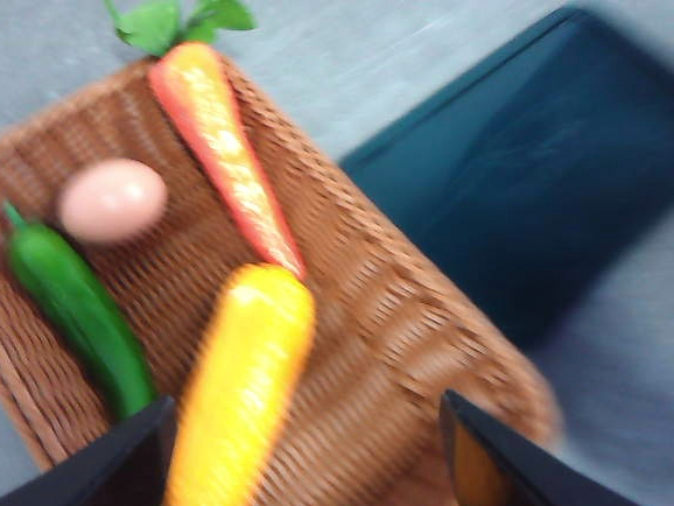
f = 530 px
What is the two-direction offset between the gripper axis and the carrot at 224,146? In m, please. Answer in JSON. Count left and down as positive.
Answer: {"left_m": 0.048, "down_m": -0.038}
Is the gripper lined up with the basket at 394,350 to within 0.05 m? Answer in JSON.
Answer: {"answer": false}
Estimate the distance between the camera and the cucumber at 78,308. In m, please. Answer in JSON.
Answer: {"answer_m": 0.278}
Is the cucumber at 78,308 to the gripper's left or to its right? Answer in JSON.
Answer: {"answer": "left"}
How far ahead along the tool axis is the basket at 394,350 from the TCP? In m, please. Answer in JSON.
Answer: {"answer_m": 0.156}
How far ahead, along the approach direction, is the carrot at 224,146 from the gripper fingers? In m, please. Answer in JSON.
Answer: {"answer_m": 0.194}
